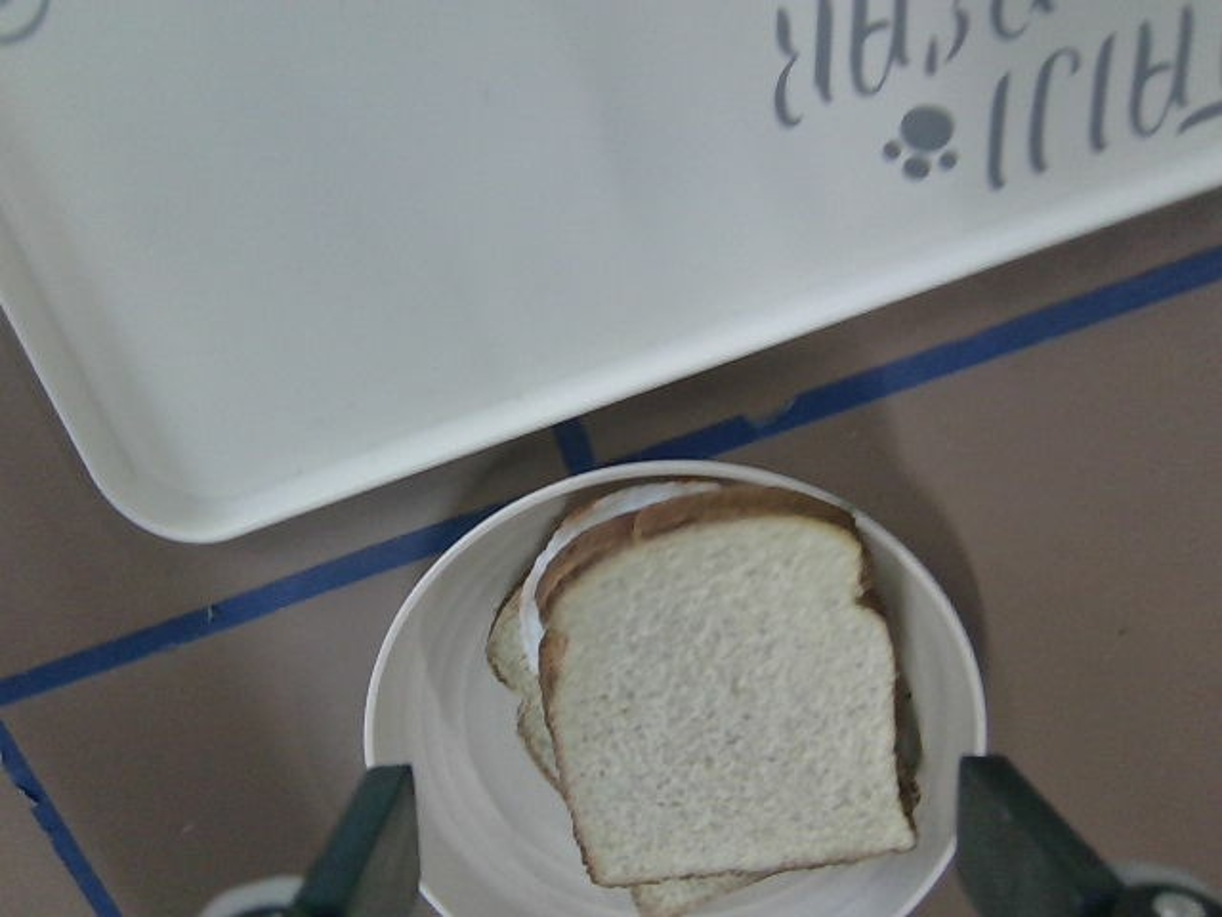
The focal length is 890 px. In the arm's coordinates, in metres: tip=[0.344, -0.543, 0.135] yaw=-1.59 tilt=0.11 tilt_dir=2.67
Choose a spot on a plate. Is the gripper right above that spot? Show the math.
Plate: at (499, 851)
Going straight down, the gripper lands at: (673, 600)
Gap right in the image ≈ -0.064 m
Gap up in the image ≈ -0.113 m
Image right, in the arm's axes = (cos(yaw), sin(yaw)) = (cos(-1.59), sin(-1.59)) = (-0.019, -1.000)
Image up, in the arm's axes = (-sin(yaw), cos(yaw)) = (1.000, -0.019)
Move = gap right × image right + gap up × image up = -0.064 × (-0.019, -1.000) + (-0.113) × (1.000, -0.019) = (-0.112, 0.066) m
Goal = tip + move = (0.344, -0.543) + (-0.112, 0.066) = (0.232, -0.477) m
Length of the move = √((-0.112)² + 0.066²) = 0.130 m
Lined up (within 0.02 m)? 0.130 ≥ 0.02, so no
